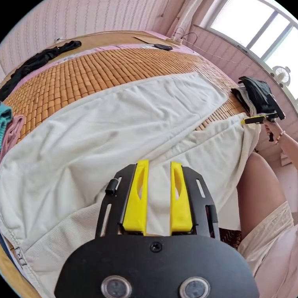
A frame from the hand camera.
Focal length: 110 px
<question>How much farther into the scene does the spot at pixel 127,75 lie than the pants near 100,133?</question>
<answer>Roughly 0.131 metres farther from the camera.</answer>
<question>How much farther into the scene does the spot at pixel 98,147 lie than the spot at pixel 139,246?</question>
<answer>Roughly 0.173 metres farther from the camera.</answer>
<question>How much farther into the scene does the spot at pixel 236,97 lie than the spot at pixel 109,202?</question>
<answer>Roughly 0.445 metres farther from the camera.</answer>
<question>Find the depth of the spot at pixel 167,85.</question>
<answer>0.361 metres or so.</answer>
